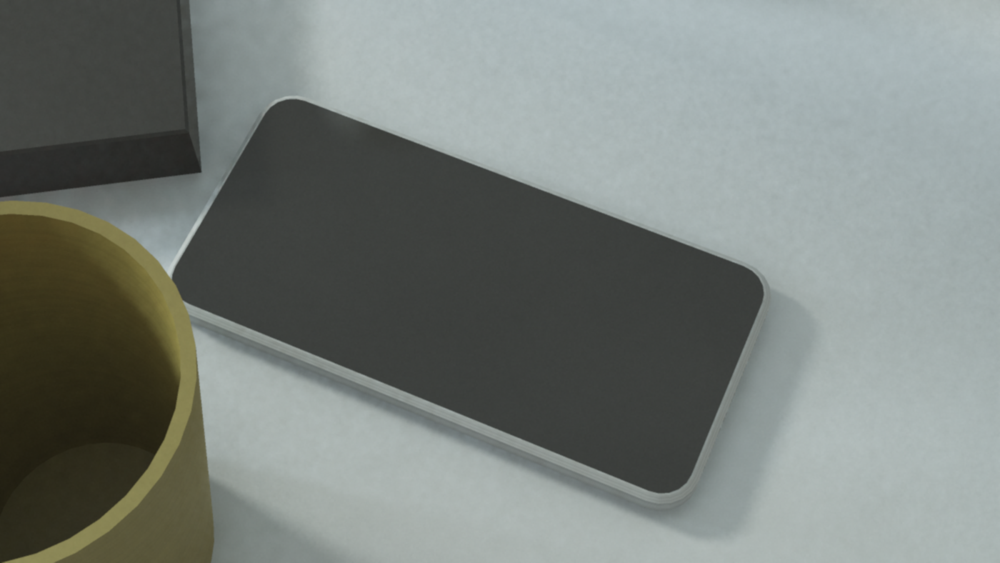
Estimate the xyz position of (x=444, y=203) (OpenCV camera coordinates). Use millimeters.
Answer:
(-14, -20, 442)

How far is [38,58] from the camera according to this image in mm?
447

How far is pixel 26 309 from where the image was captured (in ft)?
1.205

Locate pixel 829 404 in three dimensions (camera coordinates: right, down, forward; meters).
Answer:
(0.082, 0.030, 0.426)

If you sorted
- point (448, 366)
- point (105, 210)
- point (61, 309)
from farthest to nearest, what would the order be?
point (105, 210) → point (448, 366) → point (61, 309)

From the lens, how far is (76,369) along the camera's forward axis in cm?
38.9

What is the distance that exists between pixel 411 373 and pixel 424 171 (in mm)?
57

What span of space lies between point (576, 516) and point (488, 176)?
0.093m

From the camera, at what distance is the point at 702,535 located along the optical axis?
1.347 feet

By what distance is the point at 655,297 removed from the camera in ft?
1.411

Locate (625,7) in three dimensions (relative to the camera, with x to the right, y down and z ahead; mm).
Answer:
(35, -77, 480)

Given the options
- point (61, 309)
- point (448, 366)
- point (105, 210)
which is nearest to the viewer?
point (61, 309)

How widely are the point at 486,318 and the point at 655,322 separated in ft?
0.138

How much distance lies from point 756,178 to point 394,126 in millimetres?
98

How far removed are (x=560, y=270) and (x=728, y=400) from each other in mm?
54

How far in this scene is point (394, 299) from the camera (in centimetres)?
43.0

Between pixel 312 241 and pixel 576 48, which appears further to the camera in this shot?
pixel 576 48

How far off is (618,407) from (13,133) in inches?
6.62

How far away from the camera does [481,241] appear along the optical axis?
0.437 m

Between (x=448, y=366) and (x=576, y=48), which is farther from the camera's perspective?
(x=576, y=48)

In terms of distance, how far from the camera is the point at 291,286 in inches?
17.00

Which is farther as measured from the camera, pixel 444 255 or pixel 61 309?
pixel 444 255

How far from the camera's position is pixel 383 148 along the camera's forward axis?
45.0cm
